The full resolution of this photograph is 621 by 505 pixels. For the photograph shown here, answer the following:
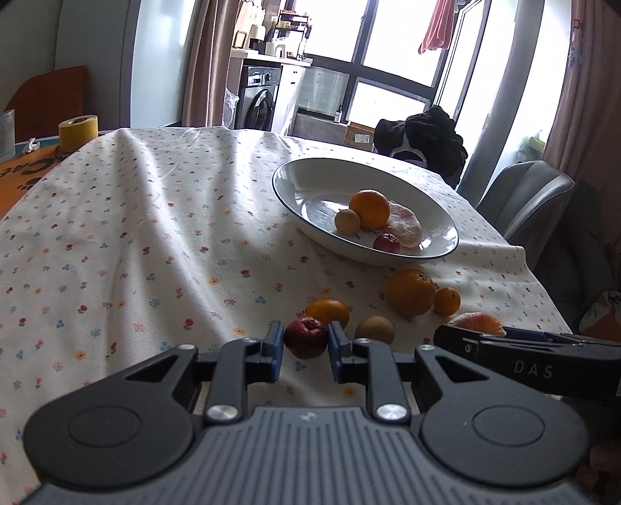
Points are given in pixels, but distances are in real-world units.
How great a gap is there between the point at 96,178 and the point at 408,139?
1230mm

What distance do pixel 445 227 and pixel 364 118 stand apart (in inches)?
109.27

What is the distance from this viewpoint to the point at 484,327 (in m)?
0.202

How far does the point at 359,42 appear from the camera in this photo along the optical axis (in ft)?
7.089

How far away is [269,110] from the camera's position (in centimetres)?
192.1

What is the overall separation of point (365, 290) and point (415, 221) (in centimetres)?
11.8

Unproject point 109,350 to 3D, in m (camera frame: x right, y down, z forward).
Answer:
(-0.122, 0.057, 0.142)

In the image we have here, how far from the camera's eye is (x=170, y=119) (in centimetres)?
100.6

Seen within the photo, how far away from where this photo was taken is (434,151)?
1128 millimetres

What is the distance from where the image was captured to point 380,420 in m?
0.057

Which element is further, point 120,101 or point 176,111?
point 176,111

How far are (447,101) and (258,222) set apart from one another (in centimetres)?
248.9

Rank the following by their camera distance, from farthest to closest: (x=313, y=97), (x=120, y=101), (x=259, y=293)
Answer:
(x=313, y=97), (x=120, y=101), (x=259, y=293)

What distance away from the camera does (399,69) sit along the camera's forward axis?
2236 mm

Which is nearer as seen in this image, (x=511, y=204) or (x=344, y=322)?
(x=344, y=322)

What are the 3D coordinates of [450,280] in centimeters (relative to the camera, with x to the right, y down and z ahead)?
(15.1, 2.3, 27.5)

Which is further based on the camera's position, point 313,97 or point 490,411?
point 313,97

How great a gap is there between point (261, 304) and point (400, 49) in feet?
9.580

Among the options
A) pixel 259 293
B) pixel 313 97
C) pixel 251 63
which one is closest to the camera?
pixel 259 293

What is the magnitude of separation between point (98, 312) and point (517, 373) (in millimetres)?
264

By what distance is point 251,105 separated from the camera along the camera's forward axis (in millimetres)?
1626

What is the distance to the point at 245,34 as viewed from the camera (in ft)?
4.435

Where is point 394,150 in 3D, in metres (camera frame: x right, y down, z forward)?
(0.403, -0.494, 1.215)
